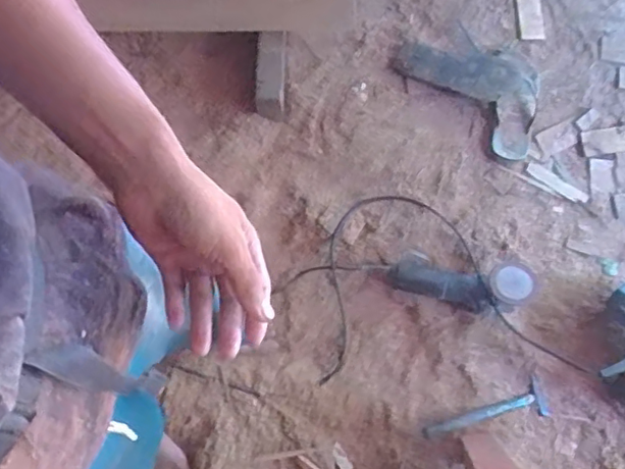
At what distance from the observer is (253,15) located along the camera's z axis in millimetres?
1216

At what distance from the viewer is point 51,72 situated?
387 millimetres

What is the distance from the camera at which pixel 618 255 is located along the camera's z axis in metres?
1.16

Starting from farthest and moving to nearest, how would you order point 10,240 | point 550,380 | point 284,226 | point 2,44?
point 284,226 → point 550,380 → point 2,44 → point 10,240

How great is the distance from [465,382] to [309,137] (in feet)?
1.95

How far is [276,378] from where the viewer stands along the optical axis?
1.23 m

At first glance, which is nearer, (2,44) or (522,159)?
(2,44)

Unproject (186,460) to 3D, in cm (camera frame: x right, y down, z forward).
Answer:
(-24.0, 42.9, 117.1)

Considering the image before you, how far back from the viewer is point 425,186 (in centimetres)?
124.9

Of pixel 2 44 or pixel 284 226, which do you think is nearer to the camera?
pixel 2 44

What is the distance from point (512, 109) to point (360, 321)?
1.709 ft

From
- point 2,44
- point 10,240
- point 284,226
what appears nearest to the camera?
point 10,240

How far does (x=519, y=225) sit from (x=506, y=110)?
0.23 m

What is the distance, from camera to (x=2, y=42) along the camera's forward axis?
1.253ft

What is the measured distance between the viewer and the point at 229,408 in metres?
1.22

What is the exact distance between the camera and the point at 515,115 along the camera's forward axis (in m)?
1.20

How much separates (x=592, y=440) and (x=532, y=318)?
242 millimetres

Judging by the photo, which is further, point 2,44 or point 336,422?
point 336,422

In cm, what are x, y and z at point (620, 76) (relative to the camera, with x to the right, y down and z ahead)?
(58.4, -29.9, 114.1)

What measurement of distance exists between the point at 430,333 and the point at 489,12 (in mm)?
650

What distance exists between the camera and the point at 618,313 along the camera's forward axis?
1.10 m

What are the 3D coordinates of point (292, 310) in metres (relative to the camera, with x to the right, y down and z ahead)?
(-0.042, 0.157, 1.264)

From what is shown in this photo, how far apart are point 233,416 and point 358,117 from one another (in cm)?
65.8
